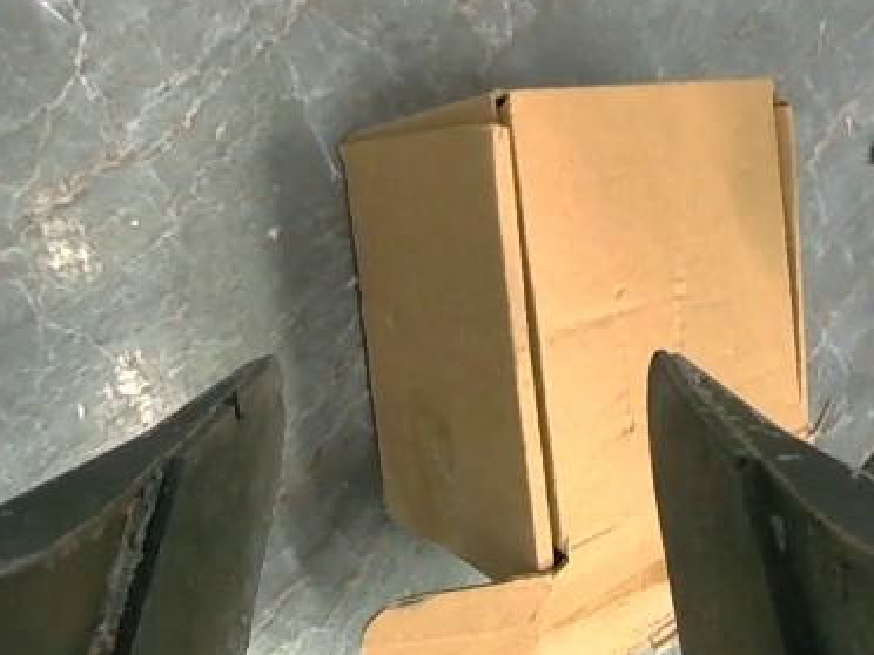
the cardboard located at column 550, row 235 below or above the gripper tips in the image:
above
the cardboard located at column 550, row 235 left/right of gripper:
right
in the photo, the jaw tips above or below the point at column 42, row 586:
above
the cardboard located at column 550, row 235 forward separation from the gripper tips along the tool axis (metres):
0.05
